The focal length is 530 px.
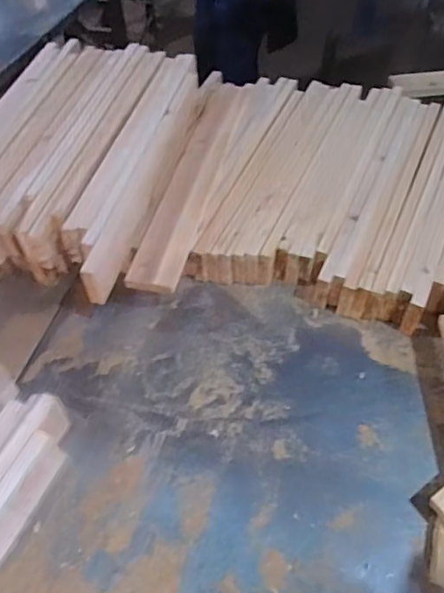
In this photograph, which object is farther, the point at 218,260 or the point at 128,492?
the point at 218,260

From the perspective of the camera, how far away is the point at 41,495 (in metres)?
0.622

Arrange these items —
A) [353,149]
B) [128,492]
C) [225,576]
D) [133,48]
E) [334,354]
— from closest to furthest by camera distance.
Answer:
[225,576]
[128,492]
[334,354]
[353,149]
[133,48]

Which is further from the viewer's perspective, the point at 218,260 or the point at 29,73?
the point at 29,73

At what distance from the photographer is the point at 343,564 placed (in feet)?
1.907

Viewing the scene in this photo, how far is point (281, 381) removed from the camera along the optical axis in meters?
0.729

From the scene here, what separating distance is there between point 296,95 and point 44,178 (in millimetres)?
536

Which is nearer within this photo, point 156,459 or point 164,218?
point 156,459

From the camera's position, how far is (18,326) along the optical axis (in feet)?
2.645

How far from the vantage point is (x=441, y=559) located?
570 millimetres

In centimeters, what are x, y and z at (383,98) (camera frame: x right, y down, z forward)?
(32.2, -39.5, 104.4)

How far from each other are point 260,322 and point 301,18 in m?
1.711

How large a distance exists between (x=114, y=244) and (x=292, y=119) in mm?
473

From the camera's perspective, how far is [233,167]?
0.899 m

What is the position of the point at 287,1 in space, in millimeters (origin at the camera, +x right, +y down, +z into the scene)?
(243, -1099, 1939)

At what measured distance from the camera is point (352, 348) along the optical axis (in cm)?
75.7

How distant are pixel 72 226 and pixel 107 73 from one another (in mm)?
424

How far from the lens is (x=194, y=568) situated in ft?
1.908

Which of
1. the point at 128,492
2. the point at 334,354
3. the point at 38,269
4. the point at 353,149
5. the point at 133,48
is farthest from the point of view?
the point at 133,48

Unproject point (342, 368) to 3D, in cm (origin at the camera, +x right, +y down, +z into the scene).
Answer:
(16.8, 10.1, 73.8)

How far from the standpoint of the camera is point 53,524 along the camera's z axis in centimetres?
61.1

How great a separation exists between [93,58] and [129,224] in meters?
0.458

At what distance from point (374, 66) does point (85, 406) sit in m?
2.233
